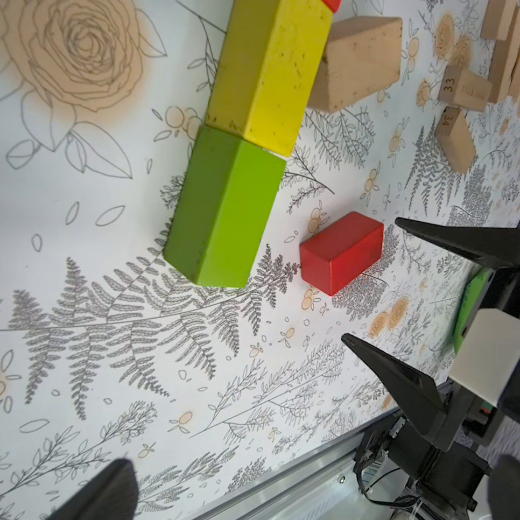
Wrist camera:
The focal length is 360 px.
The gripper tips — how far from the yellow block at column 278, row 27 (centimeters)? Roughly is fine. The distance from the fingertips to the yellow block at column 278, row 27 is 14 cm.
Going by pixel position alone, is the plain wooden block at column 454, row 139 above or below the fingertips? The plain wooden block at column 454, row 139 appears above the fingertips in the photo.
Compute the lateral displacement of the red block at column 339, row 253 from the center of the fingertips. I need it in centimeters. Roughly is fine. Relative to the jaws, the side-to-side position of the red block at column 339, row 253 is 2 cm right.
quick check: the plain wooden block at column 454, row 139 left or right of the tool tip To bring the tool in line with the plain wooden block at column 454, row 139, nudge it right.
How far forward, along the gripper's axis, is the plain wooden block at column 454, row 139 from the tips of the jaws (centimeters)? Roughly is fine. The fingertips would draw even with the plain wooden block at column 454, row 139 after a forward move of 27 cm.
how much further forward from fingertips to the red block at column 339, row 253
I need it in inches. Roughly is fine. The approach-axis offset between the TCP and the red block at column 339, row 253 is 6 in.
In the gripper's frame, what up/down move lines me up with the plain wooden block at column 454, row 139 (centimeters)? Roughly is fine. The TCP, moving up or down in the gripper frame to center on the plain wooden block at column 454, row 139, needs to go 4 cm up.
